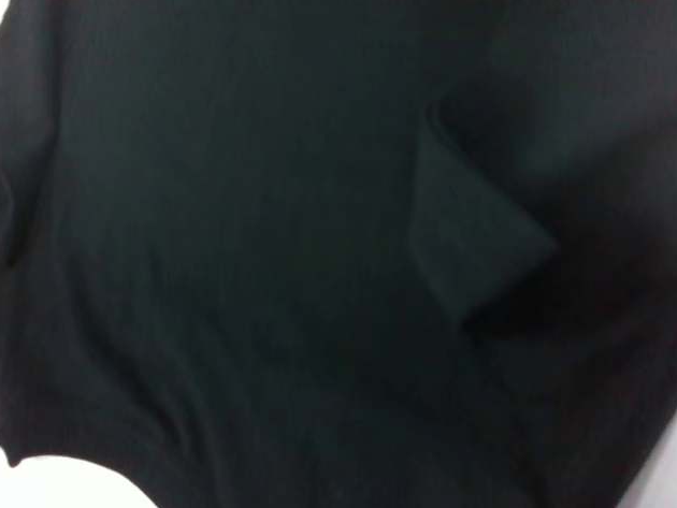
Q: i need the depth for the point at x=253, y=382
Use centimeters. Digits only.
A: 28.4
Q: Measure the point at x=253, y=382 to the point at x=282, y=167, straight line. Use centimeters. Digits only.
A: 9.8
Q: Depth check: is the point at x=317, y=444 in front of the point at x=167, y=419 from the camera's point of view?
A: yes
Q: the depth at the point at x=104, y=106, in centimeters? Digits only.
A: 38.4
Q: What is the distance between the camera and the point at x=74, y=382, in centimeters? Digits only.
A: 34.9
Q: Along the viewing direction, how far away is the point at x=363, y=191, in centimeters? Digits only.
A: 26.9
